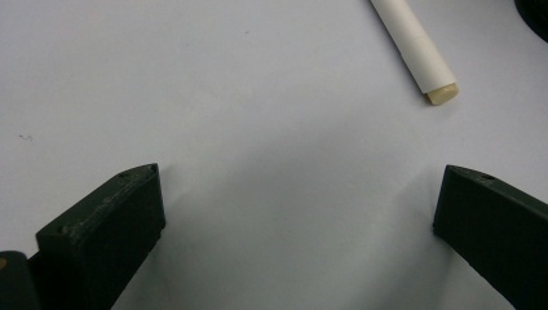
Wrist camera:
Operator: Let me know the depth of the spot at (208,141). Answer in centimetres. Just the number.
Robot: 11.4
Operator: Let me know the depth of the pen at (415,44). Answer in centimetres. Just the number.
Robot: 12.1
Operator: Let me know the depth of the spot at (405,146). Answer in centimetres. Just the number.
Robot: 11.2
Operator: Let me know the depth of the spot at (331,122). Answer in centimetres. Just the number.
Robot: 11.7
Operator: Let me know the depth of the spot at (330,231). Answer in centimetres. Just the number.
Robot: 9.8
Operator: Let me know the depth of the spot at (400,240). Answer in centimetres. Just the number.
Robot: 9.7
